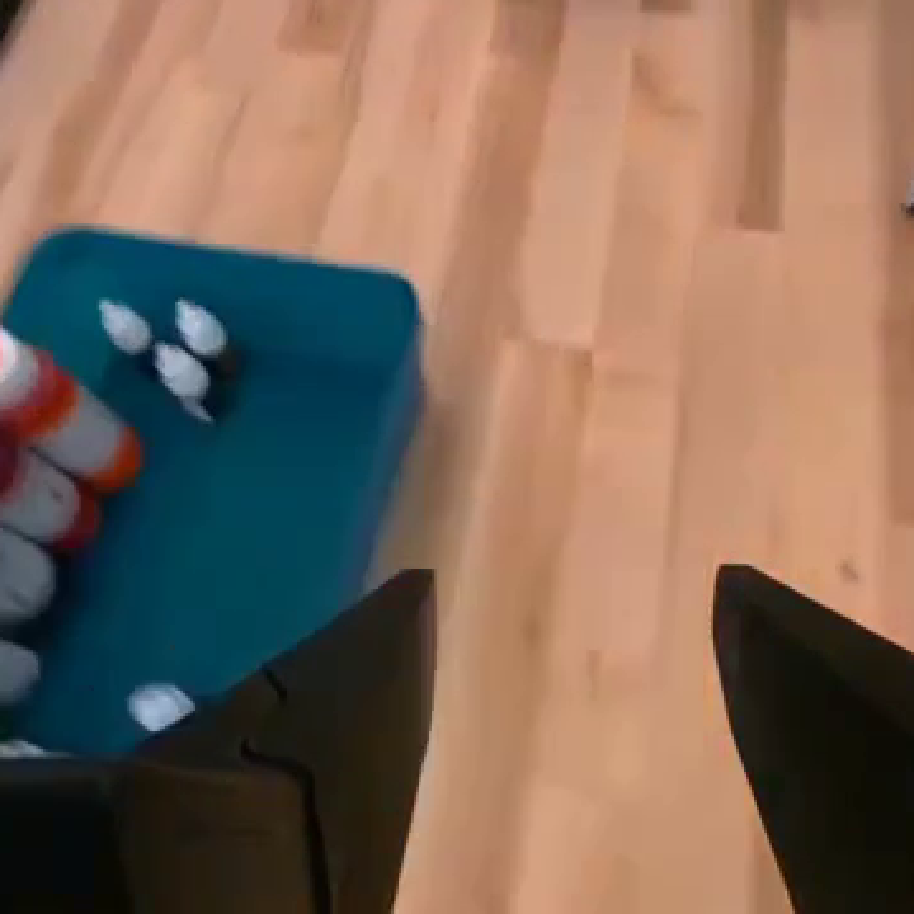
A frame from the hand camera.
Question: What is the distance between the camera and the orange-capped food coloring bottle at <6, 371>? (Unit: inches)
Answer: About 12.3 in

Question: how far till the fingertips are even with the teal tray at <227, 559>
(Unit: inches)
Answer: About 9.5 in

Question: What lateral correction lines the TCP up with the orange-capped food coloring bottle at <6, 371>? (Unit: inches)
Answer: 7.9 in to the left

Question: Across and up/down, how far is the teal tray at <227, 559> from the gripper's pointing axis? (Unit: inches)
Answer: 5.4 in to the left and 4.5 in down

